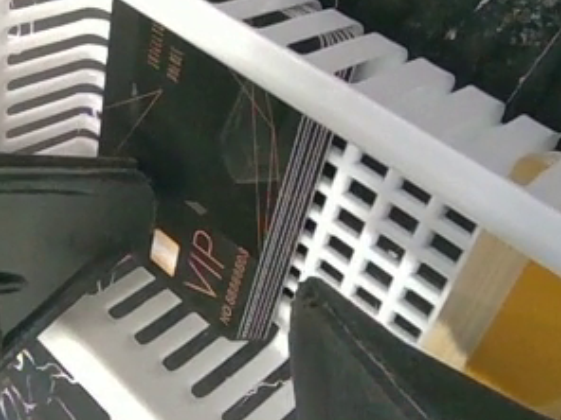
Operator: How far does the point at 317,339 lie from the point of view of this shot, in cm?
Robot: about 12.6 cm
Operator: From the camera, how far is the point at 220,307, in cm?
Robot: about 19.6 cm
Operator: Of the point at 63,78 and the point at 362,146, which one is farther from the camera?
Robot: the point at 63,78
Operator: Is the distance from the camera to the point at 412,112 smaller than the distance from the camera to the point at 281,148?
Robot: yep
